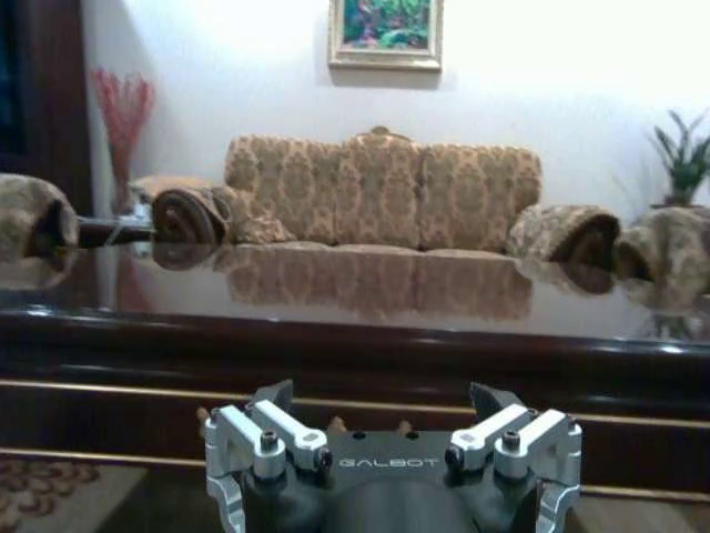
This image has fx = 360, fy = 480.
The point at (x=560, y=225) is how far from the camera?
1.73 m

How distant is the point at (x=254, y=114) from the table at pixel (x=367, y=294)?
2.29 m

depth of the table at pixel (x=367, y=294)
0.72 m

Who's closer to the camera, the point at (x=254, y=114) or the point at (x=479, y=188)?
The point at (x=479, y=188)

